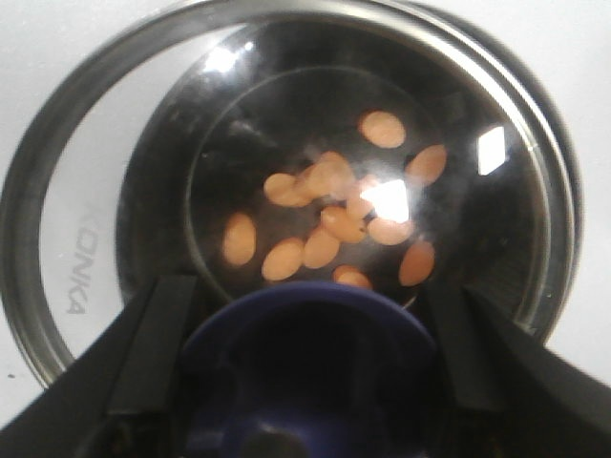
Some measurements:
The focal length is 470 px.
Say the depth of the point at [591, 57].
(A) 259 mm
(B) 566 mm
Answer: (A) 259 mm
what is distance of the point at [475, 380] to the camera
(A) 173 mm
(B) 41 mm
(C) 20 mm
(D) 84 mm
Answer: (D) 84 mm
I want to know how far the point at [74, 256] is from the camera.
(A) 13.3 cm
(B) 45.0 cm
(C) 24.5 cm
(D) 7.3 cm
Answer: (C) 24.5 cm
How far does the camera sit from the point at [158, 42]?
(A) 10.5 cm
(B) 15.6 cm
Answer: (B) 15.6 cm
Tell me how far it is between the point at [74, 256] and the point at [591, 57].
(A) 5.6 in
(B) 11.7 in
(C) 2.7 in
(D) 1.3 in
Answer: (B) 11.7 in
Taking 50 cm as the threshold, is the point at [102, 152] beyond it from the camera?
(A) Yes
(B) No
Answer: (B) No
